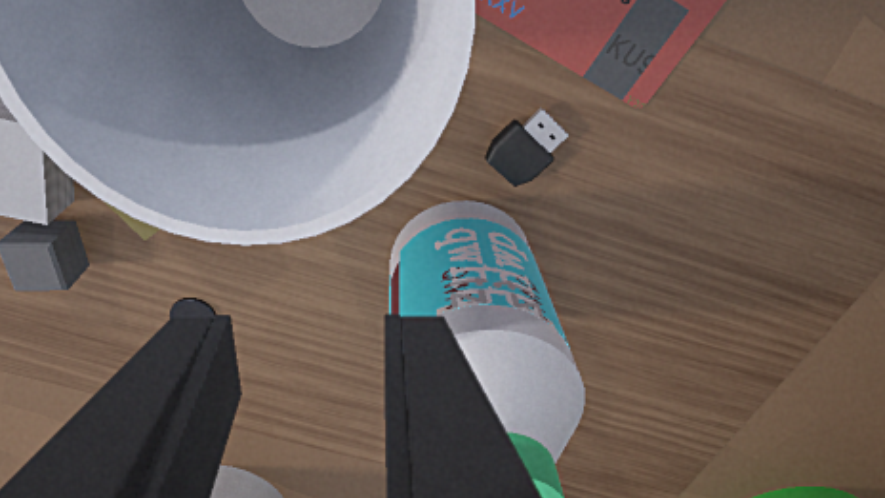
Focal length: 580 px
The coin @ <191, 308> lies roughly 18 centimeters from the fingertips.
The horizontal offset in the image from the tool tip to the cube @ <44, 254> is 11 centimeters left.
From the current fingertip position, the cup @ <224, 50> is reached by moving 3 centimeters left, 3 centimeters up and 10 centimeters forward.
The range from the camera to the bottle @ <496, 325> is 16 centimeters.
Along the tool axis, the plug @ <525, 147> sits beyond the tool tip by 13 centimeters.
